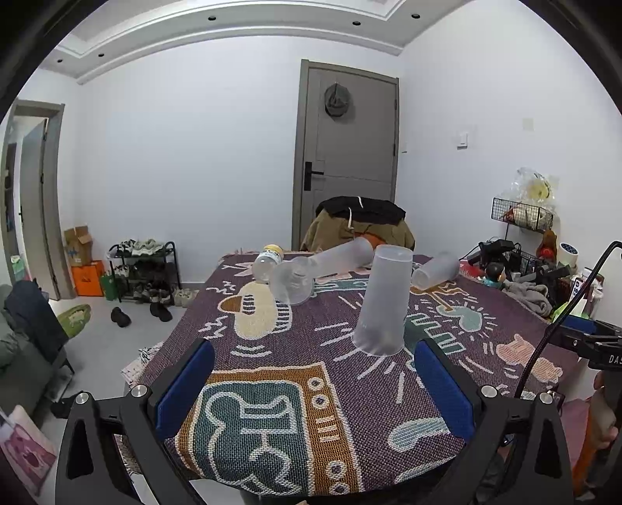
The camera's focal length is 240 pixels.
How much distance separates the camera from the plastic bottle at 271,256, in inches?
It's about 21.8 inches away.
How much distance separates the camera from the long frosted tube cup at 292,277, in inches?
It's about 18.0 inches away.
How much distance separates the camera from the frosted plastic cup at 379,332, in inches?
It's about 12.7 inches away.
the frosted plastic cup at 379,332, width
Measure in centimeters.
About 6.5 centimeters, judging by the image.
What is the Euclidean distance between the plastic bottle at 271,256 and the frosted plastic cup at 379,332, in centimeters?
Around 32.3 centimeters, point to point.
